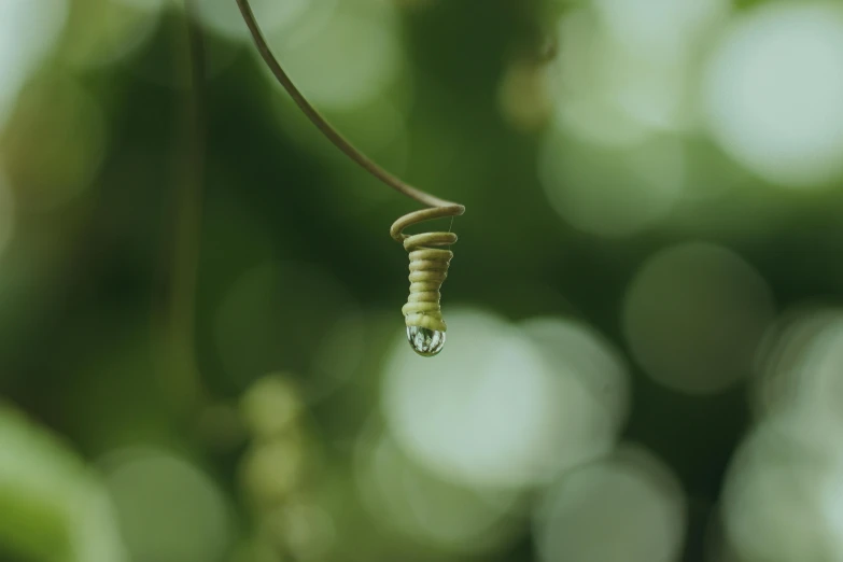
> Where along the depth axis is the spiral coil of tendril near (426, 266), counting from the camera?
4.7 inches or so.
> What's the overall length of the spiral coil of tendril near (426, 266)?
Somewhere around 0.5 inches.
